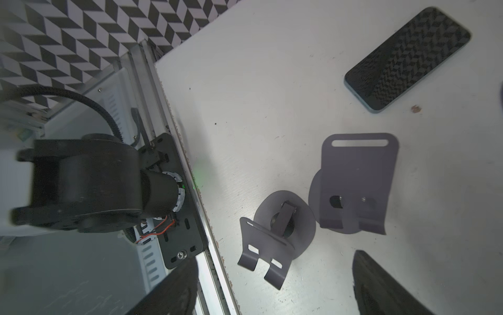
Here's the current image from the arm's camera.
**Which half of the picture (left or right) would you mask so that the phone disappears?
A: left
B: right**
B

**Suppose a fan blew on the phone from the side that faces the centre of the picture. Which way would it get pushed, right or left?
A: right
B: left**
A

